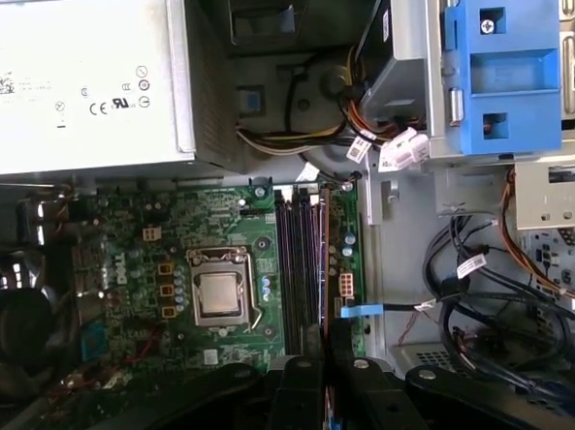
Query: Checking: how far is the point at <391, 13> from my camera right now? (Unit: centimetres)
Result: 17 centimetres
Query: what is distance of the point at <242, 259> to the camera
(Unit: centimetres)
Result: 32 centimetres
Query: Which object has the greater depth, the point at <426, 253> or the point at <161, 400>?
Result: the point at <426, 253>
